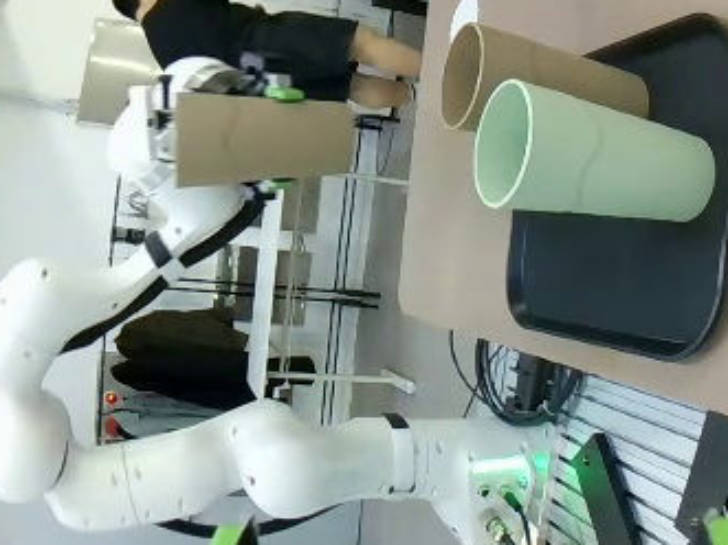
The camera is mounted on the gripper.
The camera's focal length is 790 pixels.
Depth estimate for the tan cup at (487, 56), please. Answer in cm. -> 55.6 cm
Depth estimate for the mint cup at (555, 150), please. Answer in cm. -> 48.1 cm
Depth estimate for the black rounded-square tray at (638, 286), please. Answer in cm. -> 62.6 cm
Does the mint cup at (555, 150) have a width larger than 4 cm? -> Yep
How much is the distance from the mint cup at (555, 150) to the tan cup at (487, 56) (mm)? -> 121 mm
